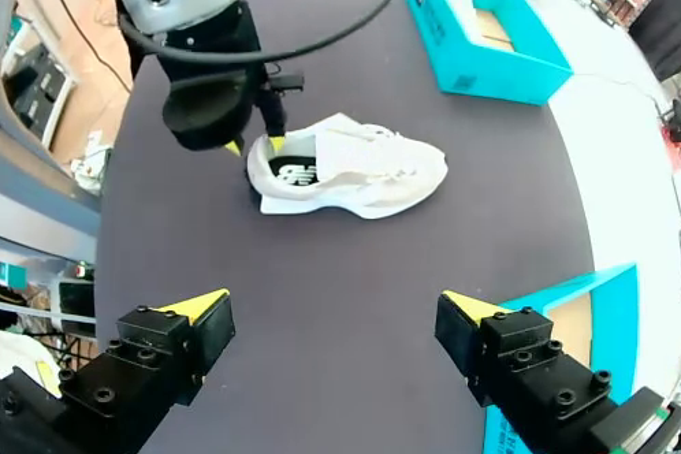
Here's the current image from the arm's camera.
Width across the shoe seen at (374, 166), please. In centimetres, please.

Around 12.1 centimeters.

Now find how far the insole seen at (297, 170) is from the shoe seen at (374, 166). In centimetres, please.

Around 10.8 centimeters.

